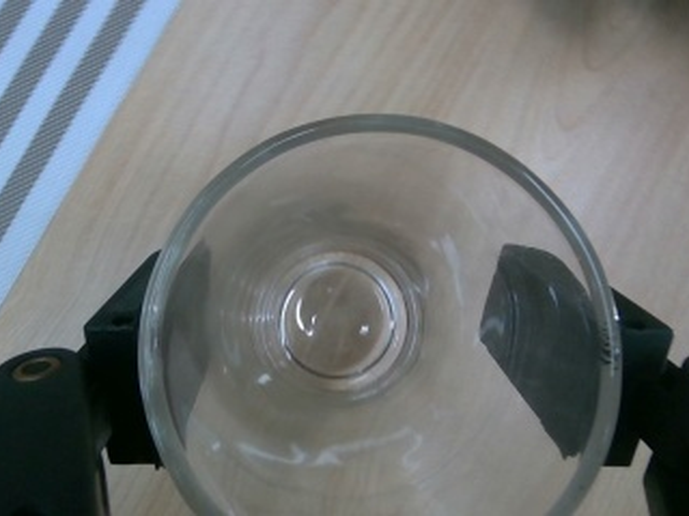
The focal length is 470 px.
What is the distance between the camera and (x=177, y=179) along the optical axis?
0.632 feet

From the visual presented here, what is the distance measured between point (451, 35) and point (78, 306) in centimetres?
19.6

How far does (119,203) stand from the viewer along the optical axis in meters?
0.190

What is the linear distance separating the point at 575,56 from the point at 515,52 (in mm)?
26

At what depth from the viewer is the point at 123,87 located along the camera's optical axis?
0.641 feet

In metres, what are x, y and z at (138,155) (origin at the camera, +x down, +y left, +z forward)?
(-0.044, 0.088, 0.193)

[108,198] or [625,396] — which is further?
[108,198]

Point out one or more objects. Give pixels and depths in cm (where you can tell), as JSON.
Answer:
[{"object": "wooden table", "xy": [457, 74], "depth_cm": 20.4}, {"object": "clear drinking glass", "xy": [339, 323]}]

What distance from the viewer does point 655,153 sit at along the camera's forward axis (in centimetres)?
20.5

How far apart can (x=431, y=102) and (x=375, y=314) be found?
0.099 m

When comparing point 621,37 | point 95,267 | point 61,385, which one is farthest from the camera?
point 621,37

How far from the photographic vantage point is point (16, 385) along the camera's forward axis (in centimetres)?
6.1

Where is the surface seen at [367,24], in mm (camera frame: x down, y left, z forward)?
(-102, -10, 204)

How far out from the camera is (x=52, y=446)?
5.2cm

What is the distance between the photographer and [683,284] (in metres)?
0.200

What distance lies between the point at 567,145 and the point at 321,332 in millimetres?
131

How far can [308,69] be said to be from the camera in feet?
0.659

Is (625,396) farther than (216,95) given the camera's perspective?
No
